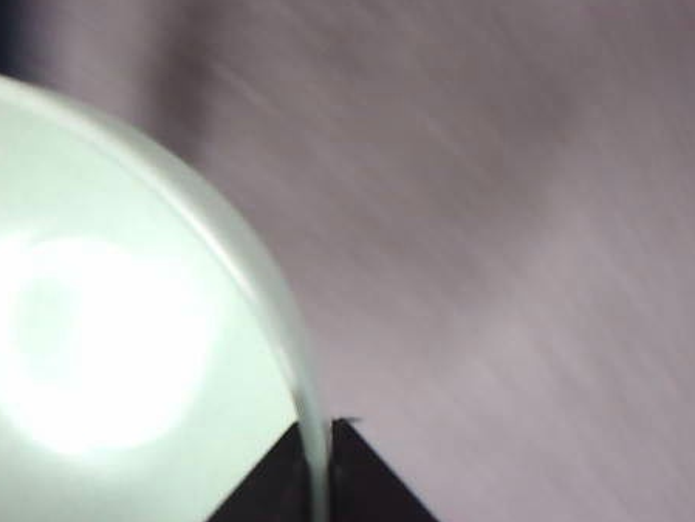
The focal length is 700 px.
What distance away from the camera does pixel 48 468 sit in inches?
6.67

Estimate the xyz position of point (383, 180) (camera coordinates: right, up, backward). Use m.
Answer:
(0.012, 0.028, -0.241)

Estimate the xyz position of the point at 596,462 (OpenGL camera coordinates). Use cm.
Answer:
(8.3, -6.8, -23.8)

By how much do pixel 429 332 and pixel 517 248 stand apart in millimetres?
41

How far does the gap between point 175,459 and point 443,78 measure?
0.15m

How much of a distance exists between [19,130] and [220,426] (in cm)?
7.6

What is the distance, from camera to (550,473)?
0.790ft

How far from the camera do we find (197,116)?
249mm

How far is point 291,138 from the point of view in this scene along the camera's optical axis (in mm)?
245

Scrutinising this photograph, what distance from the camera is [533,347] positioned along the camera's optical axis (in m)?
0.24

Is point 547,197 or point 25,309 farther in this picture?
point 547,197

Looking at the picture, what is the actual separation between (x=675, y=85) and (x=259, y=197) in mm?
139

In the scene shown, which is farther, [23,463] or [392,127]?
[392,127]

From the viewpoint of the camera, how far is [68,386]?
0.554ft

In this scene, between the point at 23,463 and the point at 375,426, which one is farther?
the point at 375,426

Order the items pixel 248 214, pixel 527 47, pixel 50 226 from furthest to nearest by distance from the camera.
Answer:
pixel 248 214 > pixel 527 47 > pixel 50 226

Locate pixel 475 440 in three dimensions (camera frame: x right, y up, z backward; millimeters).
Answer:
(45, -62, -244)

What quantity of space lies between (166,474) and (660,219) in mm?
169

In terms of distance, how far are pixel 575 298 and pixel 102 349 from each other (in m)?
0.15

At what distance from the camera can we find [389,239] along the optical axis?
0.795ft

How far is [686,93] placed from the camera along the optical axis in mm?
224

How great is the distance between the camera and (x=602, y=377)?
0.773ft

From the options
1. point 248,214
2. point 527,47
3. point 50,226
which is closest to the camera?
point 50,226
